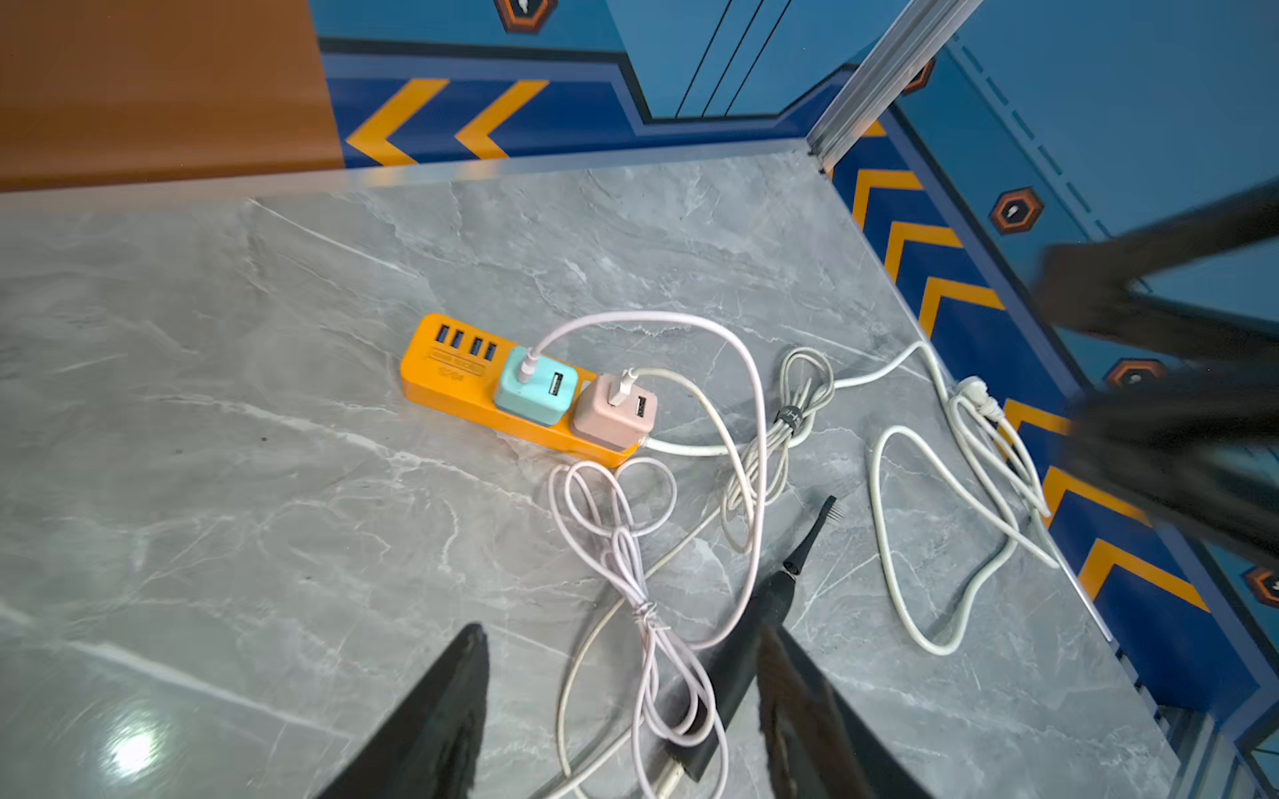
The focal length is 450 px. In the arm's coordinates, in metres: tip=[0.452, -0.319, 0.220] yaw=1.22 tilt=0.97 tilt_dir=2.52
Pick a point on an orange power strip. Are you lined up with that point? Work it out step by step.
Orange power strip: at (450, 367)
Where the gripper would land if lowered vertically: (503, 630)
Offset right in the image ~ -0.052 m
Offset up in the image ~ 0.140 m
Image right, in the arm's axes = (cos(yaw), sin(yaw)) = (cos(1.22), sin(1.22)) = (0.344, 0.939)
Image up, in the arm's axes = (-sin(yaw), cos(yaw)) = (-0.939, 0.344)
Move = offset right * image right + offset up * image up = -0.052 * (0.344, 0.939) + 0.140 * (-0.939, 0.344) = (-0.149, -0.001) m
New position = tip + move = (0.452, -0.319) + (-0.149, -0.001) = (0.303, -0.320) m
Length of the move = sqrt((-0.149)**2 + (-0.001)**2) = 0.149 m
Lined up (within 0.02 m)? 0.149 >= 0.02, so no
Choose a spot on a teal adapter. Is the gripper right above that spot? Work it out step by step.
Teal adapter: at (539, 401)
Where the gripper would land if lowered vertically: (503, 630)
Offset right in the image ~ -0.002 m
Offset up in the image ~ 0.108 m
Image right, in the arm's axes = (cos(yaw), sin(yaw)) = (cos(1.22), sin(1.22)) = (0.344, 0.939)
Image up, in the arm's axes = (-sin(yaw), cos(yaw)) = (-0.939, 0.344)
Move = offset right * image right + offset up * image up = -0.002 * (0.344, 0.939) + 0.108 * (-0.939, 0.344) = (-0.102, 0.035) m
New position = tip + move = (0.452, -0.319) + (-0.102, 0.035) = (0.350, -0.284) m
Length of the move = sqrt((-0.102)**2 + 0.035**2) = 0.108 m
Lined up (within 0.02 m)? 0.108 >= 0.02, so no
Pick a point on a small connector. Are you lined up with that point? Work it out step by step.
Small connector: at (610, 423)
Where the gripper would land if lowered vertically: (503, 630)
Offset right in the image ~ 0.040 m
Offset up in the image ~ 0.102 m
Image right, in the arm's axes = (cos(yaw), sin(yaw)) = (cos(1.22), sin(1.22)) = (0.344, 0.939)
Image up, in the arm's axes = (-sin(yaw), cos(yaw)) = (-0.939, 0.344)
Move = offset right * image right + offset up * image up = 0.040 * (0.344, 0.939) + 0.102 * (-0.939, 0.344) = (-0.082, 0.073) m
New position = tip + move = (0.452, -0.319) + (-0.082, 0.073) = (0.370, -0.246) m
Length of the move = sqrt((-0.082)**2 + 0.073**2) = 0.110 m
Lined up (within 0.02 m)? 0.110 >= 0.02, so no
